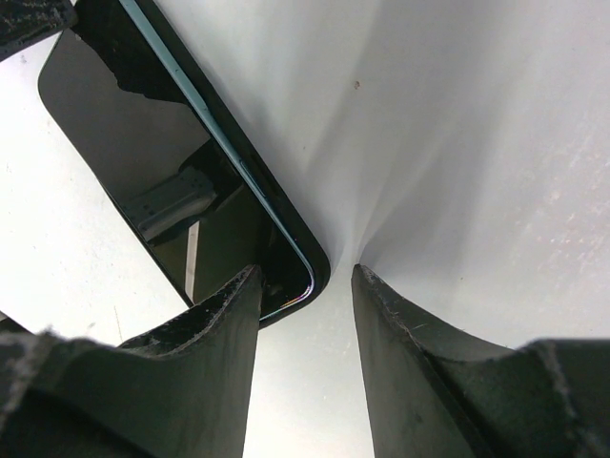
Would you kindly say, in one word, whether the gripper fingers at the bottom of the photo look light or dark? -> Dark
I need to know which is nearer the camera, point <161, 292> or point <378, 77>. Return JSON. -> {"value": "point <378, 77>"}
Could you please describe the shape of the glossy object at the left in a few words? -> A flat rectangle with rounded corners
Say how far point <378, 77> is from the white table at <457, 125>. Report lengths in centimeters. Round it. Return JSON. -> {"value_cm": 3}
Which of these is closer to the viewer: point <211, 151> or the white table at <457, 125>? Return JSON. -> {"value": "white table at <457, 125>"}
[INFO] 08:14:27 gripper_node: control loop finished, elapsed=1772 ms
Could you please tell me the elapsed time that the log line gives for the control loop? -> The log line gives an elapsed time of 1772 ms.
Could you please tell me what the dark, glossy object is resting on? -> It is resting on a white surface.
